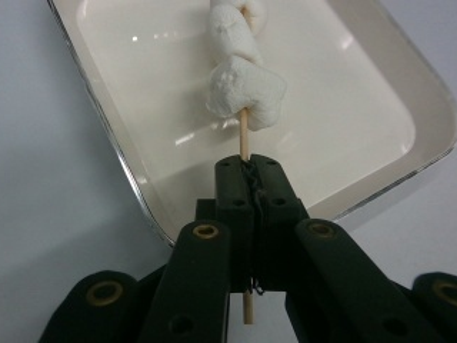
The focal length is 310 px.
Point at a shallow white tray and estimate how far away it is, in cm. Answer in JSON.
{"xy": [366, 129], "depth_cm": 15.0}
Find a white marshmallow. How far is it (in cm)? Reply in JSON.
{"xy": [247, 87], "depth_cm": 9.3}
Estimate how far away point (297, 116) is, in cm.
14.5
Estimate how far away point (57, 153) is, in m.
0.118
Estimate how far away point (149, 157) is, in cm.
12.3
